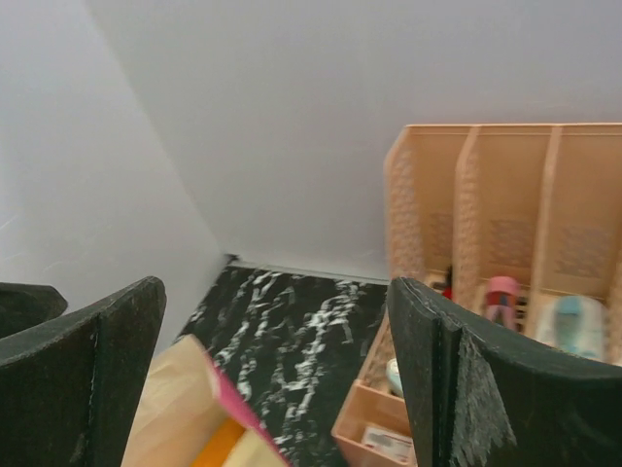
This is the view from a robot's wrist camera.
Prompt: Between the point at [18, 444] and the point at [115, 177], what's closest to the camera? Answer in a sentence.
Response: The point at [18, 444] is nearer the lens.

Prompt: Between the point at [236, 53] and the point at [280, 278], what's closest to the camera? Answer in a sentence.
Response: The point at [236, 53] is nearer the lens.

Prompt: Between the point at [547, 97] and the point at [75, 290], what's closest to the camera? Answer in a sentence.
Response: The point at [547, 97] is nearer the lens.

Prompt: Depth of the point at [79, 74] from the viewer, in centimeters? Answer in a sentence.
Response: Its depth is about 58 centimetres.

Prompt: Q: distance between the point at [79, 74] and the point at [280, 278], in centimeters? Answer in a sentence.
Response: My estimate is 45 centimetres.

